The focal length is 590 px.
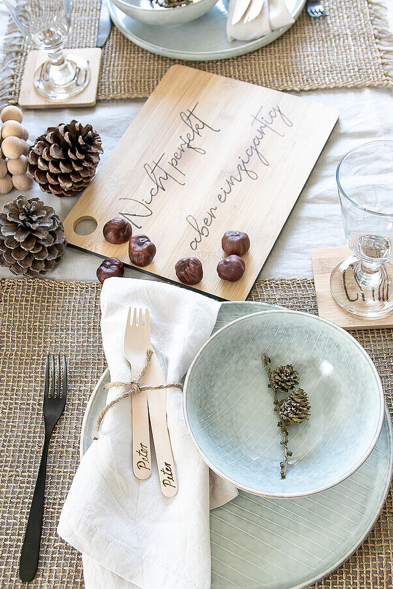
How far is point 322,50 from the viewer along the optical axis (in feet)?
3.39

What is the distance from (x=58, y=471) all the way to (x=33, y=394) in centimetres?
11

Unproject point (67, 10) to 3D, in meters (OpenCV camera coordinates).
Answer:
(-0.20, -0.45, 0.93)

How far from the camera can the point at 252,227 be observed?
86 cm

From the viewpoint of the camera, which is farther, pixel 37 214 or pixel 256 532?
pixel 37 214

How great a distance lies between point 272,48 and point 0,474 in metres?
0.83

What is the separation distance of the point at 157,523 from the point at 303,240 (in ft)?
1.46

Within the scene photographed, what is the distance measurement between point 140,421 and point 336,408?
214mm

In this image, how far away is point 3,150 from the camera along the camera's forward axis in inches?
35.0

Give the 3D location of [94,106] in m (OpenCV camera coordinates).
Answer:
(-0.18, -0.32, 1.02)

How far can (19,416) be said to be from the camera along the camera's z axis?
726 millimetres

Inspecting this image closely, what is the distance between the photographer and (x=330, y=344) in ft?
2.20

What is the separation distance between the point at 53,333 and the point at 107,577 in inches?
12.8

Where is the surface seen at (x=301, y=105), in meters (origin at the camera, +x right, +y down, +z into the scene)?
(0.17, -0.31, 0.97)

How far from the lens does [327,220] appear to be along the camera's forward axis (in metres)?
0.87

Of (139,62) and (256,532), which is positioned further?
(139,62)

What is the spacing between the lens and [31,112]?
1.02 m

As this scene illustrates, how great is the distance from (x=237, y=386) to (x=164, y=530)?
0.18 meters

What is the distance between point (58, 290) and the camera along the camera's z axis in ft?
2.70

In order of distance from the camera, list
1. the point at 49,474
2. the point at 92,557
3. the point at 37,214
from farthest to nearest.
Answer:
the point at 37,214
the point at 49,474
the point at 92,557

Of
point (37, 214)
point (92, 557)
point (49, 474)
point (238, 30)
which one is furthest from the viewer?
point (238, 30)

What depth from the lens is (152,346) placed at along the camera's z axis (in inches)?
27.3

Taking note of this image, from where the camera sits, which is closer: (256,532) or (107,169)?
(256,532)
